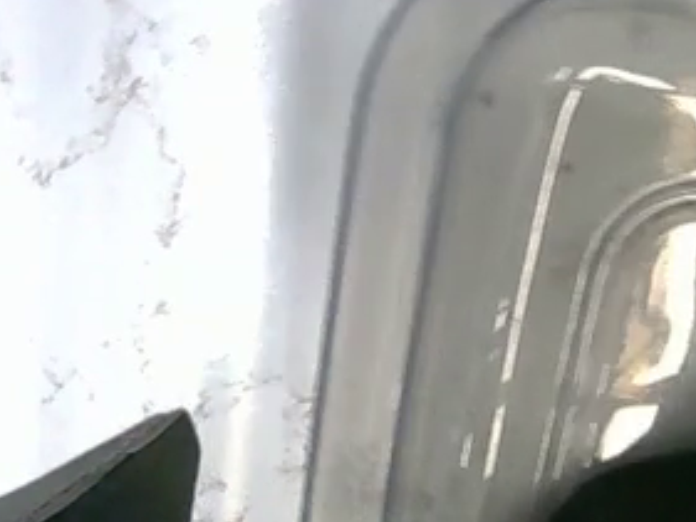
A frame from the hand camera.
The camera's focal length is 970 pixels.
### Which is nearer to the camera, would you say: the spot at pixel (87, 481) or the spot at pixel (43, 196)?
the spot at pixel (87, 481)

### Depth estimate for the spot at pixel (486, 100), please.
around 9.0 in

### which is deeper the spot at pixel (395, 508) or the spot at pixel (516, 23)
the spot at pixel (395, 508)

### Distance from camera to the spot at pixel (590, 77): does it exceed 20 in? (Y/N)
N

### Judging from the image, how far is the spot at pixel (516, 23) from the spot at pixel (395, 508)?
around 5.2 in

